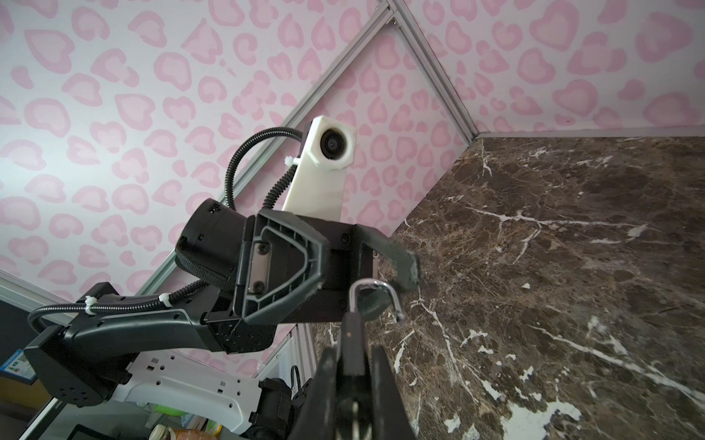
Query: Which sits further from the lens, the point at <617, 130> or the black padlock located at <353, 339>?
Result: point at <617, 130>
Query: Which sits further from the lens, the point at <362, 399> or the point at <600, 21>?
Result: point at <600, 21>
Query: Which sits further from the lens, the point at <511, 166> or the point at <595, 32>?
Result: point at <511, 166>
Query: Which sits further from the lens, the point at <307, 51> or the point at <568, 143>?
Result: point at <307, 51>
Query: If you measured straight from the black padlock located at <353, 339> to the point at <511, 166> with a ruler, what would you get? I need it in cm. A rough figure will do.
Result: 59
